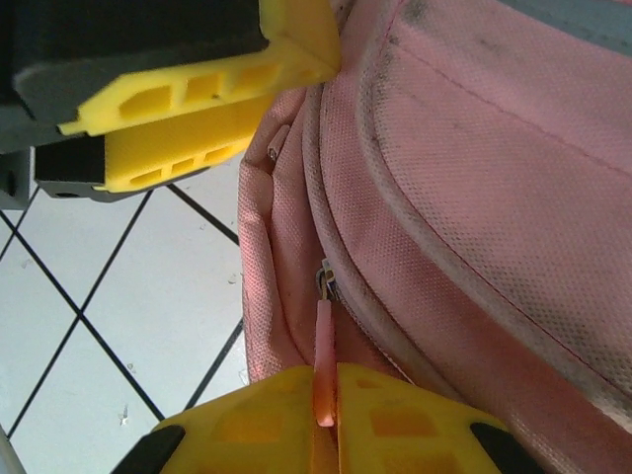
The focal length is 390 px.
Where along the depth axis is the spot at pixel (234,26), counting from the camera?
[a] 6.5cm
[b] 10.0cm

[a] 6.5cm

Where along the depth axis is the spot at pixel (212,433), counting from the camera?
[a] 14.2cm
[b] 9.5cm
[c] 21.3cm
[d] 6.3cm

[d] 6.3cm

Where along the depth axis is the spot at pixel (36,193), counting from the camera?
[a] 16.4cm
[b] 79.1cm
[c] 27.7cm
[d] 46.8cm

[c] 27.7cm

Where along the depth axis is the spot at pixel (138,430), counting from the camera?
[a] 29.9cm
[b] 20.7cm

[b] 20.7cm

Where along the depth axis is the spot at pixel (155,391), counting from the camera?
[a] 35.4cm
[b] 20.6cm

[b] 20.6cm

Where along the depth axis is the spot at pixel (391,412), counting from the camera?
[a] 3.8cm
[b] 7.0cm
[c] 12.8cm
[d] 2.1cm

[b] 7.0cm

